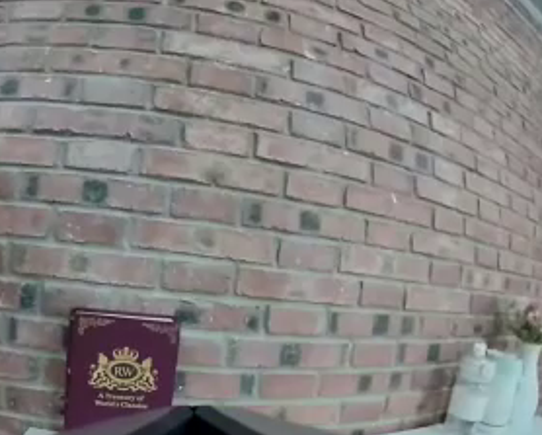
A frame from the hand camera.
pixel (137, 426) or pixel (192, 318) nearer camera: Pixel (137, 426)
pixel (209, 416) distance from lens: 8.6 cm
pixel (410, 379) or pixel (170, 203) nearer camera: Pixel (170, 203)
